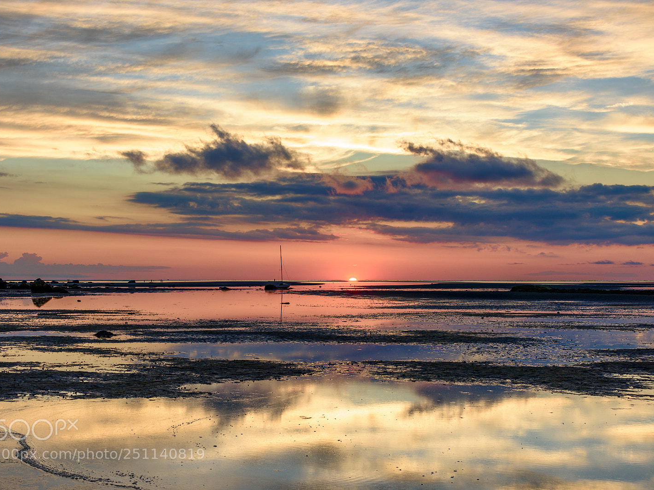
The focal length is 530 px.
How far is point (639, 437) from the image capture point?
527 inches

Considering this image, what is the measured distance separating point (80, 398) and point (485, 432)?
12578 millimetres

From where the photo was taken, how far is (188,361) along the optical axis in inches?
977

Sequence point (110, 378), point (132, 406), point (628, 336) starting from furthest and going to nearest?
point (628, 336), point (110, 378), point (132, 406)

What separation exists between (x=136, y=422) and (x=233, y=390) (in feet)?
14.9

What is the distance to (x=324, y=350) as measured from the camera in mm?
29297

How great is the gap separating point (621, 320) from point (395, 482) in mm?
47108

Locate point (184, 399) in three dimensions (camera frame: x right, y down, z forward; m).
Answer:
(-4.58, 4.99, 16.94)

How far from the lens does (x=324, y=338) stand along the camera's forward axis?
35.0m

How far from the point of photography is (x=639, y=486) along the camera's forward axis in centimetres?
1047

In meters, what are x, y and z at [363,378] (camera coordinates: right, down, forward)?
(1.49, 5.38, 21.13)

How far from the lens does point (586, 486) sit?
1046 cm

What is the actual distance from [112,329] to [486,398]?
30.4 meters

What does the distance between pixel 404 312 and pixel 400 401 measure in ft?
149

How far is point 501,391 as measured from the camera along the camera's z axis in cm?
1862

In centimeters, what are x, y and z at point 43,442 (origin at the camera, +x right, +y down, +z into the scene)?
(-685, 479, 1276)

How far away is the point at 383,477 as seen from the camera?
35.7 feet

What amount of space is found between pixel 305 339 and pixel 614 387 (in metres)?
19.3

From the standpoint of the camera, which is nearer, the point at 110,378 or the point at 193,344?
the point at 110,378

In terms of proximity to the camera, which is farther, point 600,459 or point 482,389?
point 482,389

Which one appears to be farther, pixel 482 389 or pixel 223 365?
pixel 223 365

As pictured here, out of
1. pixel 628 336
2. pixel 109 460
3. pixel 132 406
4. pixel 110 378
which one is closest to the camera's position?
pixel 109 460

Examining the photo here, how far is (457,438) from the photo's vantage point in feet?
43.7
